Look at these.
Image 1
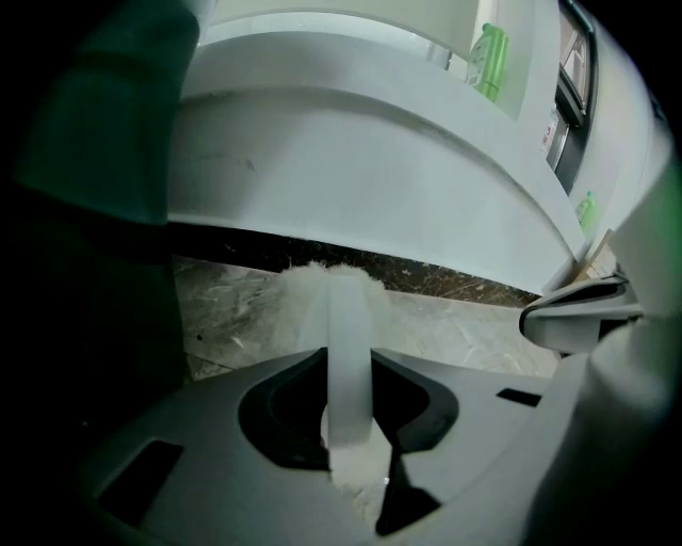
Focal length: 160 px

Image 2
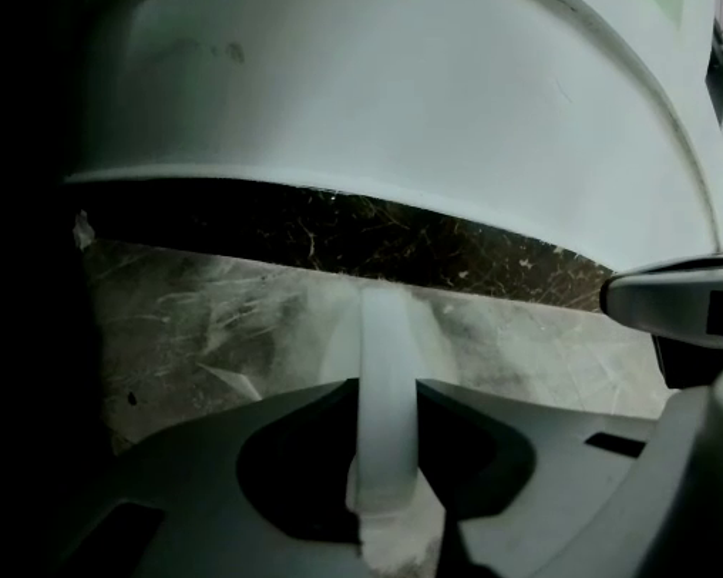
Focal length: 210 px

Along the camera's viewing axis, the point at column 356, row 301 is 222 mm out.
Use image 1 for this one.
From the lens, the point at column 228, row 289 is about 277 mm away.
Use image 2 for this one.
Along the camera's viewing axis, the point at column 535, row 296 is 254 mm out.
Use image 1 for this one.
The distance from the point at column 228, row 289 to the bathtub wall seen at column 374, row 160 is 349 mm.
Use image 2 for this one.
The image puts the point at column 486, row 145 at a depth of 148 mm.
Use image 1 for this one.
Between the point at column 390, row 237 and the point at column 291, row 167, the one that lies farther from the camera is the point at column 390, row 237.
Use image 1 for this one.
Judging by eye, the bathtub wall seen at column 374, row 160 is 220 mm from the camera.
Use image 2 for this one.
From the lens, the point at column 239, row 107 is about 138 mm away.
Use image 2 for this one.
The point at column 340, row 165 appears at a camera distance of 172 mm.
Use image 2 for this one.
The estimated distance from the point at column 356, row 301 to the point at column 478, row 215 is 151 mm.
